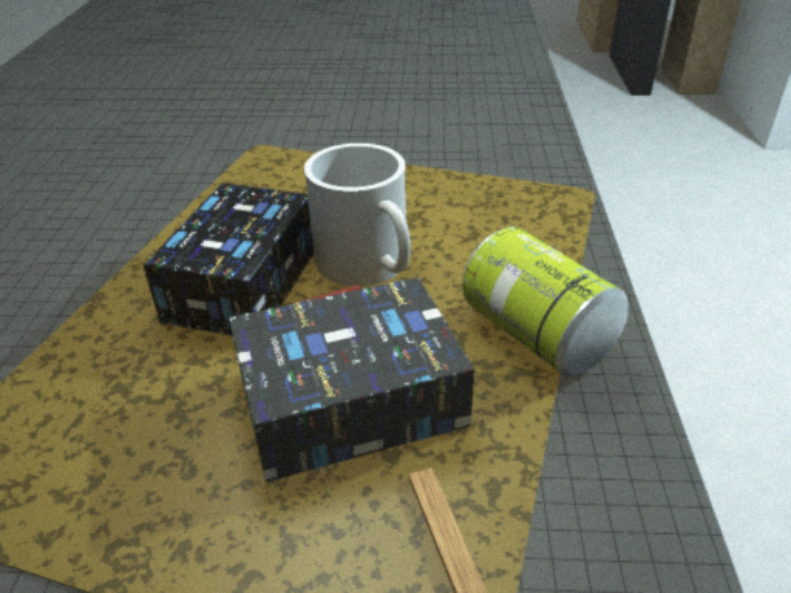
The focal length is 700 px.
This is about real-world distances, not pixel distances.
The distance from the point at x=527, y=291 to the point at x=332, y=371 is 0.155 m.
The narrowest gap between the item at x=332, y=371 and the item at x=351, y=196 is 0.041 m.
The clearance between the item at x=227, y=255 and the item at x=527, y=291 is 0.151 m.
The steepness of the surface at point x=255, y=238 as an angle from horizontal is 0 deg.
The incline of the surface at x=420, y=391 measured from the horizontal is 89 deg.
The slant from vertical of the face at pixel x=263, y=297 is 0 deg.
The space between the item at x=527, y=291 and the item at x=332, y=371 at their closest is 0.037 m.
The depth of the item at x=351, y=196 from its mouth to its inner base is 0.089 m.
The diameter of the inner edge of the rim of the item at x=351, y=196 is 0.075 m.
